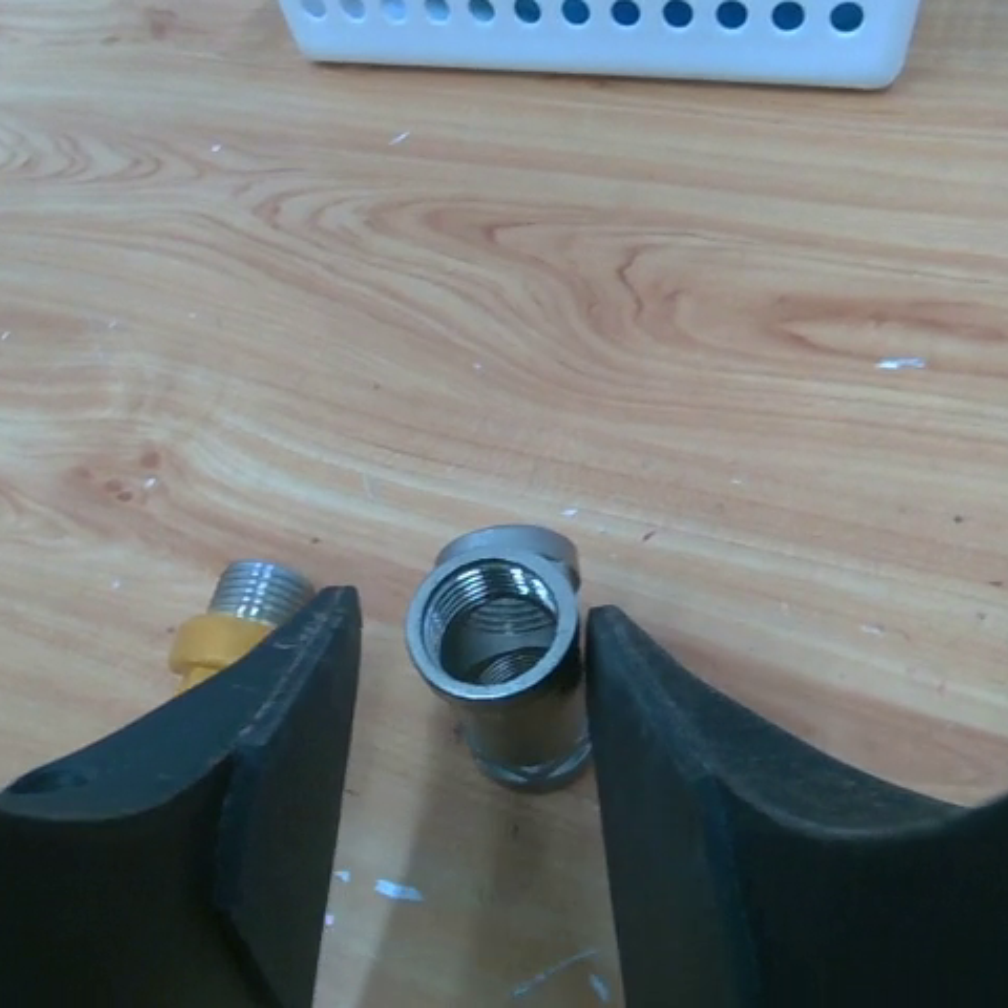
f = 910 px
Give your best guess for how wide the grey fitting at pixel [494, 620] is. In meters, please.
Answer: 0.025 meters
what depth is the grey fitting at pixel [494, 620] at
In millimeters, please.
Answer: 151 millimeters
